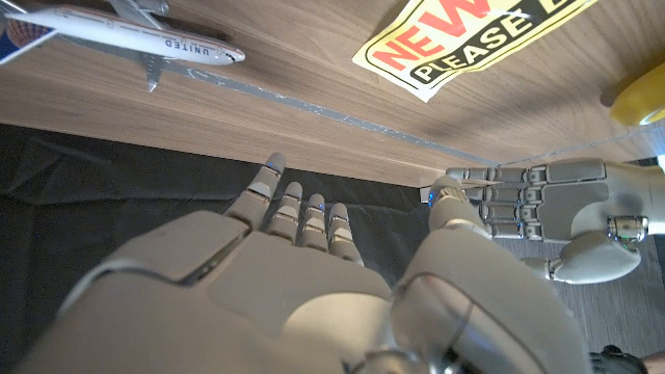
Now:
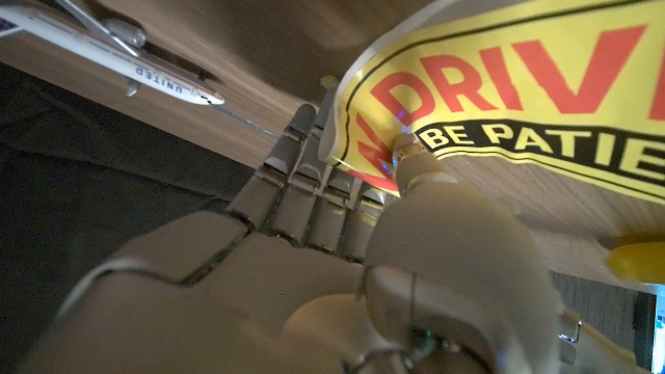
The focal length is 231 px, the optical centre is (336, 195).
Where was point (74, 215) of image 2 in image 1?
[110, 251]
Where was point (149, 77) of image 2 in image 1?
[178, 46]
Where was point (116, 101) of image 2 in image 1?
[123, 127]
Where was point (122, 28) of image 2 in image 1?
[148, 2]
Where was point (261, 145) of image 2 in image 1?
[272, 122]
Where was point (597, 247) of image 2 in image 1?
[600, 109]
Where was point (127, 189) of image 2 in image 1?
[151, 214]
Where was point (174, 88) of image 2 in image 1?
[201, 52]
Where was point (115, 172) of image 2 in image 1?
[136, 201]
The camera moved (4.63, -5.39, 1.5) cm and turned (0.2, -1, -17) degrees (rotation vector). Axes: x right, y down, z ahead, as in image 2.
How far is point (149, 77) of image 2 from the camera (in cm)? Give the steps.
Match in image 1: (178, 46)
Lens distortion: small, but non-square pixels can throw off triangulation
Estimated depth ≈ 15.2 cm
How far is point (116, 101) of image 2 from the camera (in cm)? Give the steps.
Match in image 1: (123, 127)
Lens distortion: small, but non-square pixels can throw off triangulation
Estimated depth ≈ 31.7 cm
